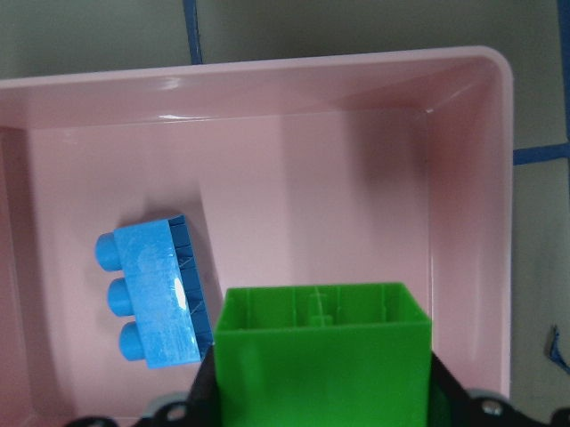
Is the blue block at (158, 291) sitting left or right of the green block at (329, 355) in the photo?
Left.
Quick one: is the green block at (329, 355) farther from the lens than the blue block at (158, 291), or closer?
Closer.
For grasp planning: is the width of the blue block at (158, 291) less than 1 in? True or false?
False.
